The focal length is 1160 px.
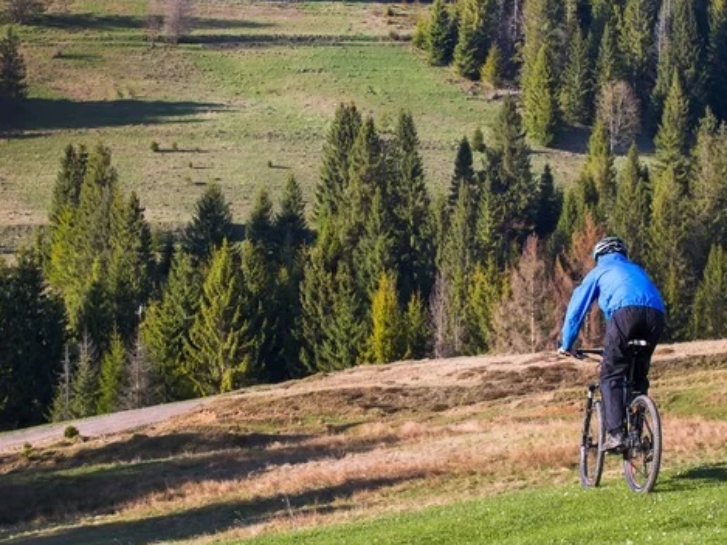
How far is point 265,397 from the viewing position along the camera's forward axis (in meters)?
53.9

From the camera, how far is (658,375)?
4628 centimetres

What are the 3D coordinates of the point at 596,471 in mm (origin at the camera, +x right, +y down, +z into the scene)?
(3361, 2880, 16665)

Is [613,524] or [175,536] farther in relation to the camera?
[175,536]

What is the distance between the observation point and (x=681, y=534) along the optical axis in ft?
41.1

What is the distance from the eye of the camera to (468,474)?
2666 cm

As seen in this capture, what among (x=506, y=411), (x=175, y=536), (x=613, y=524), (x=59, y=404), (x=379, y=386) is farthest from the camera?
(x=59, y=404)

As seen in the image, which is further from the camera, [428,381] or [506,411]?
[428,381]

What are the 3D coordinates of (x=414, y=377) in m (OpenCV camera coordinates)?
(2.40, 4.91, 54.18)

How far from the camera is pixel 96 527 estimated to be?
2866cm

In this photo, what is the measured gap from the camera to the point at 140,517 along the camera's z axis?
95.8ft

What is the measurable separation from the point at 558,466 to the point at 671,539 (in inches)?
509

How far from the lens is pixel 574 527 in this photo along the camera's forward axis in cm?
1404

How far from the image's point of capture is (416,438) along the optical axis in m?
37.7

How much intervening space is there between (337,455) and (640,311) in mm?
23500

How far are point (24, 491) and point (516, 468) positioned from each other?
1758cm

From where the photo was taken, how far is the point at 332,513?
22807 millimetres

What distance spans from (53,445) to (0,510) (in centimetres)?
1060

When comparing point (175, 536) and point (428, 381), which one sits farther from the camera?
point (428, 381)

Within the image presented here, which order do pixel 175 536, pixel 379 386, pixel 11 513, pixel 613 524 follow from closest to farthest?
pixel 613 524, pixel 175 536, pixel 11 513, pixel 379 386

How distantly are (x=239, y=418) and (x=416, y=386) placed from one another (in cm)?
799

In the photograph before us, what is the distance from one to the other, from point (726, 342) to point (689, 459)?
30.4m

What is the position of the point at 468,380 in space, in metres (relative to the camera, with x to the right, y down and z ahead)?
(4.64, 4.75, 50.87)
